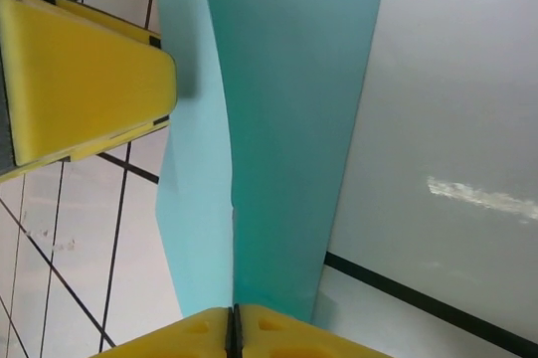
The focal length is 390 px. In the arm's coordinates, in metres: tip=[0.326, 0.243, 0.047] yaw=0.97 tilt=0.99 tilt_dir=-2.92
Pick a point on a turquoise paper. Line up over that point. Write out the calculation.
Turquoise paper: at (291, 21)
Spot straight below the gripper: (324, 307)
Gap right in the image ≈ -0.003 m
Gap up in the image ≈ 0.090 m
Image right, in the arm's axes = (cos(yaw), sin(yaw)) = (cos(0.97), sin(0.97)) = (0.565, 0.825)
Image up, in the arm's axes = (-sin(yaw), cos(yaw)) = (-0.825, 0.565)
Move = gap right · image right + gap up · image up = -0.003 · (0.565, 0.825) + 0.090 · (-0.825, 0.565) = (-0.076, 0.048) m
Target = tip + move = (0.326, 0.243) + (-0.076, 0.048) = (0.250, 0.291) m
Distance to move = √((-0.076)² + 0.048²) = 0.090 m
Lined up before moving (within 0.02 m)? 0.090 ≥ 0.02, so no
